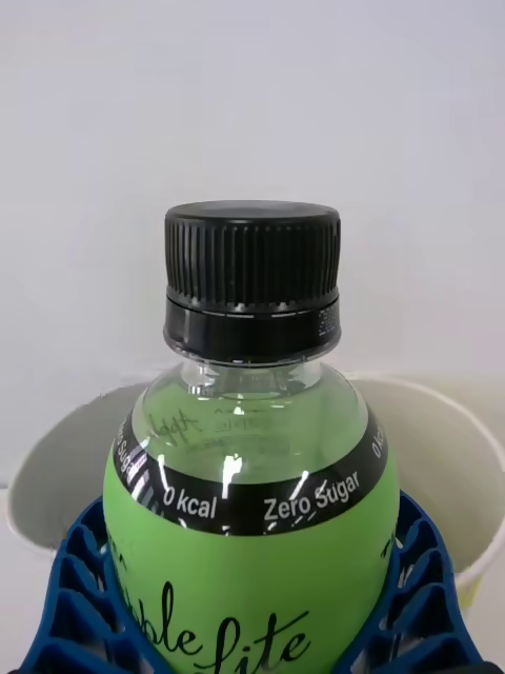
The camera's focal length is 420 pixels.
Q1. Which is further into the scene, point (76, 400) or point (92, 219)?
A1. point (76, 400)

Q2. Would point (282, 4) be more than 10 centimeters from the camera in this shot? Return a boolean.
A2. true

Q3. depth from camera for point (170, 110)
I need it in centimetres.
A3. 33.0 centimeters

